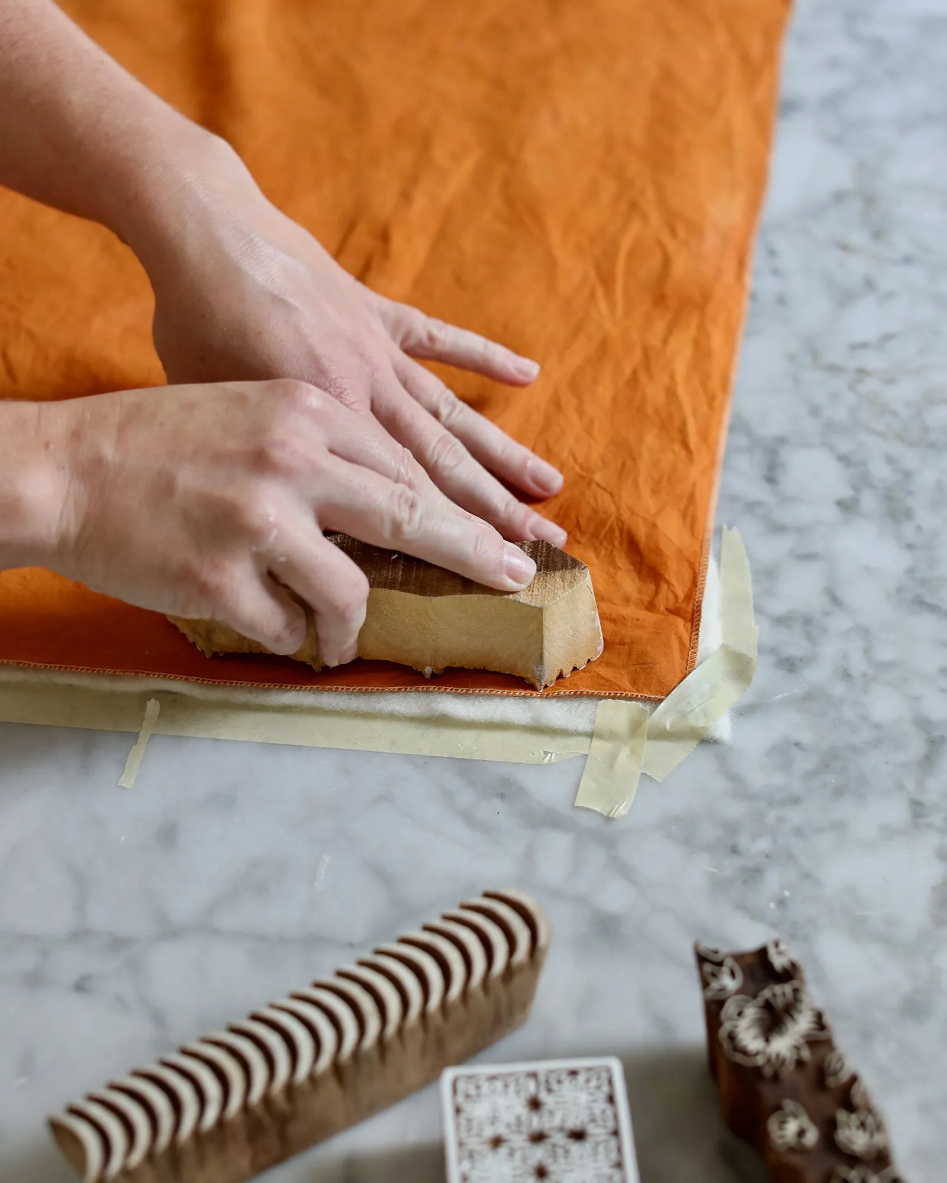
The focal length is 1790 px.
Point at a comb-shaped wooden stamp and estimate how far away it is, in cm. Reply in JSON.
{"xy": [453, 619], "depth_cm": 60.5}
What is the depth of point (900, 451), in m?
0.70
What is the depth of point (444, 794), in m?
0.59
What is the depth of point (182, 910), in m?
0.56
